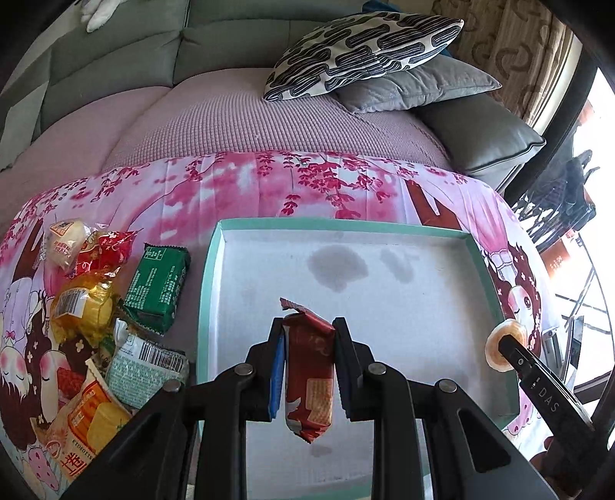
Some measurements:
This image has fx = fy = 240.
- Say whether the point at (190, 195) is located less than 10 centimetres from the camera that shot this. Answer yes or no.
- no
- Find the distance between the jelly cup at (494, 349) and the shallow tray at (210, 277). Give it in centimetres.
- 25.1 centimetres
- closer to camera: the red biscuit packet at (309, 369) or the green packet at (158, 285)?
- the red biscuit packet
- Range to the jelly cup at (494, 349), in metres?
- 0.151 metres
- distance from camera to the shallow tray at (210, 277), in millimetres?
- 169 millimetres
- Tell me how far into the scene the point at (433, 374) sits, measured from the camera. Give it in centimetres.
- 17.5 centimetres
